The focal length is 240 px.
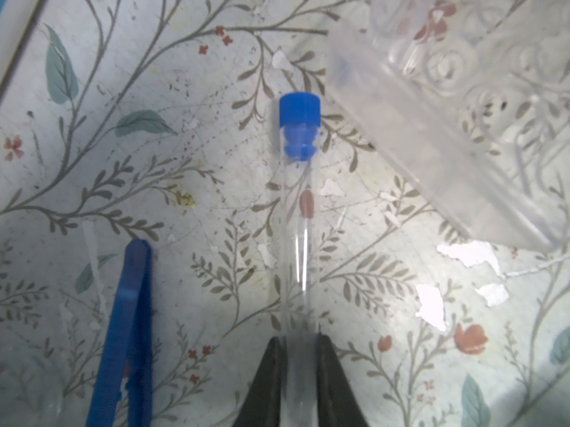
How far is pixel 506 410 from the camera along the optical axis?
0.288ft

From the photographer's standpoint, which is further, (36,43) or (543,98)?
(36,43)

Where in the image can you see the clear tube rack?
(492,129)

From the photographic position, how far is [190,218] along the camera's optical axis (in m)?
0.104

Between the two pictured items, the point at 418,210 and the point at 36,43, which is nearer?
the point at 418,210

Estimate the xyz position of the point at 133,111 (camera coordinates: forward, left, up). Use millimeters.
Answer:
(107, 65, 41)

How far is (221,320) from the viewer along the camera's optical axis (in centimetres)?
10.3

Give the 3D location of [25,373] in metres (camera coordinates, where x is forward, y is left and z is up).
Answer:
(0.116, 0.117, -0.068)

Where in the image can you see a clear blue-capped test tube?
(298, 206)

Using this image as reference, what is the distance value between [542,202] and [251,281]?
11.6cm

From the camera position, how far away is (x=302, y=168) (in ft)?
0.308

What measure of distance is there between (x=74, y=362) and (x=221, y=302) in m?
0.073

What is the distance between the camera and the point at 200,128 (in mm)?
103

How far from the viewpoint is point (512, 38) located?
3.35 inches

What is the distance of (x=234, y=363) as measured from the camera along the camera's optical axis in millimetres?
102

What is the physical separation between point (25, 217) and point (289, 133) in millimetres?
124

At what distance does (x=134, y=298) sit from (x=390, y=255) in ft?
0.338

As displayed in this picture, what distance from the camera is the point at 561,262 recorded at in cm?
8.4
